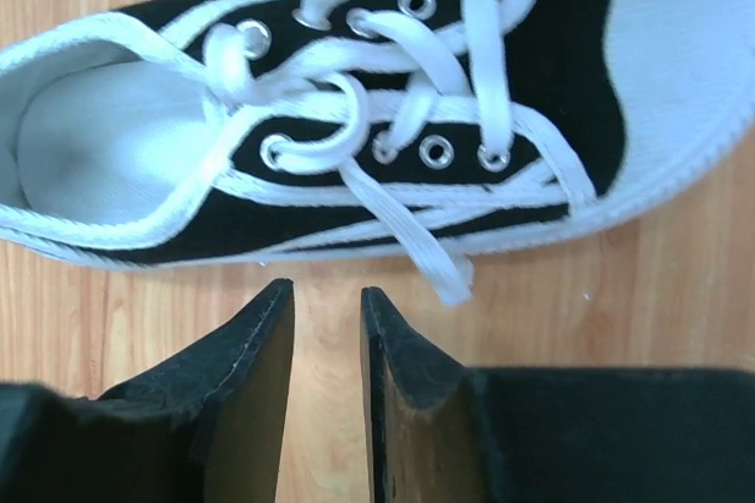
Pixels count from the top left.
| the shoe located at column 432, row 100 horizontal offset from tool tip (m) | 0.028 right |
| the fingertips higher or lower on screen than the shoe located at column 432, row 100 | lower |
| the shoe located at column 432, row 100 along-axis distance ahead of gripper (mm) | 28 |
